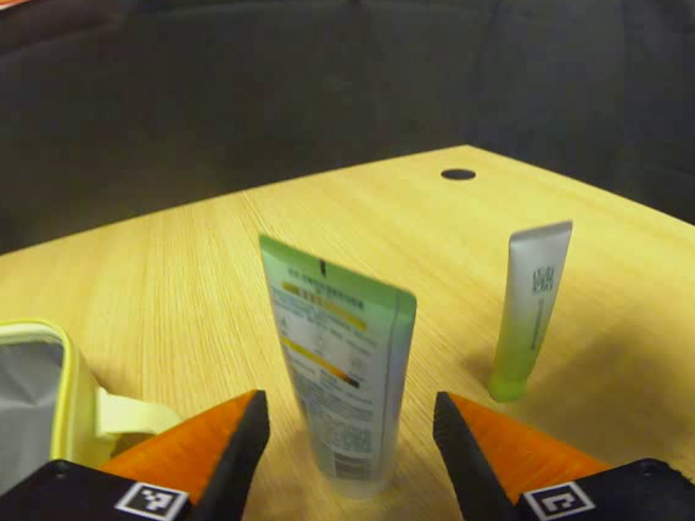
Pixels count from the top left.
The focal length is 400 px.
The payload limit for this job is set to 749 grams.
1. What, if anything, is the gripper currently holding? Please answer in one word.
Nothing
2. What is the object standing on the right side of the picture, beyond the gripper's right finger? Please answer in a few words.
A slim green and white tube
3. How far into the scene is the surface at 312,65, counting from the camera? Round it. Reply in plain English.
Its depth is about 50 cm.
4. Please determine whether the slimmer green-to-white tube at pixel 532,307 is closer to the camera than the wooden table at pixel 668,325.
yes
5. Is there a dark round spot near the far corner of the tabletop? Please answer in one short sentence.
Yes, there is a dark round spot near the far corner of the tabletop.
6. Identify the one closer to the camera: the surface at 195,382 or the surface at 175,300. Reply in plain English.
The surface at 195,382 is closest.
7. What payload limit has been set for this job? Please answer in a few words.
749 grams
